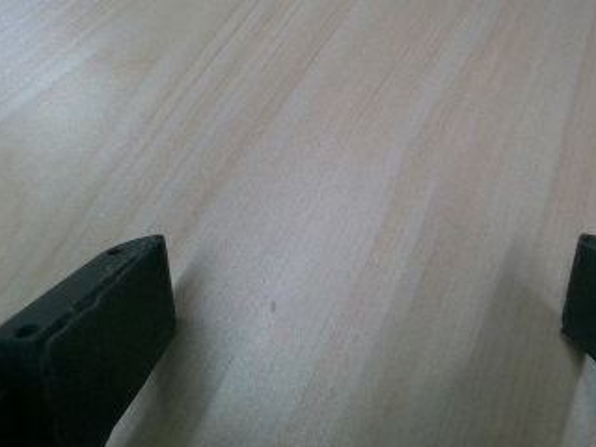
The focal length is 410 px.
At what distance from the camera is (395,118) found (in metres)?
0.125

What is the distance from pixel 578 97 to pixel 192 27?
134 millimetres

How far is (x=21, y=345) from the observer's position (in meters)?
0.056

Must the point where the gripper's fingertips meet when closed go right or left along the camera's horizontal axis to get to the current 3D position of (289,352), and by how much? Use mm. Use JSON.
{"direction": "left", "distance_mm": 20}

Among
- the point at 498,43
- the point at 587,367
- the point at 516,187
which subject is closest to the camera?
the point at 587,367

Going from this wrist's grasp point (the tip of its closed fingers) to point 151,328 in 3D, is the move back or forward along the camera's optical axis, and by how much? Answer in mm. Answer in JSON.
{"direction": "back", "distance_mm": 31}

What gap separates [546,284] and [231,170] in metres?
0.091

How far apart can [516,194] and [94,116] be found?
130 millimetres

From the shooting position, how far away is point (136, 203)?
117mm

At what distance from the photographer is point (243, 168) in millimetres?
120

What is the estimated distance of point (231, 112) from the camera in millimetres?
129

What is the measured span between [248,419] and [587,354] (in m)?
0.081

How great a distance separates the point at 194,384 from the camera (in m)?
0.095

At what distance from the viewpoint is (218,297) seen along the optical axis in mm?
103

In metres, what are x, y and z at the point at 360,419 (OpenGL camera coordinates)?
(0.014, -0.044, -0.089)

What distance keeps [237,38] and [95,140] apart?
59 millimetres

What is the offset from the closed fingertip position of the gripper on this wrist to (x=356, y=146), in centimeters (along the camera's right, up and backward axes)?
(0.0, 3.1, -0.9)

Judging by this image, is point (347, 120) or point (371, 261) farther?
point (347, 120)

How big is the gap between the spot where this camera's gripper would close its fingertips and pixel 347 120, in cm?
4.2

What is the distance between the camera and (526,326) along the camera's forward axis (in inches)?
3.72

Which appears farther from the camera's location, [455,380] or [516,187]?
[516,187]

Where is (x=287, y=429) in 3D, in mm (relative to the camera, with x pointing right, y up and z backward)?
(-2, -45, -89)

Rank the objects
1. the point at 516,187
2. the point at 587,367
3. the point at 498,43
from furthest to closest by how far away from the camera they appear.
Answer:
the point at 498,43 → the point at 516,187 → the point at 587,367

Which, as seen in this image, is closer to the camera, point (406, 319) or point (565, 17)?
point (406, 319)

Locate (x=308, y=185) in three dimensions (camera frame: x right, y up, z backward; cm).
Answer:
(0.3, 1.1, -11.6)

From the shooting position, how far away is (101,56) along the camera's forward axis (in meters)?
0.143

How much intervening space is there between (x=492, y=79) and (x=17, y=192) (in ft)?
0.490
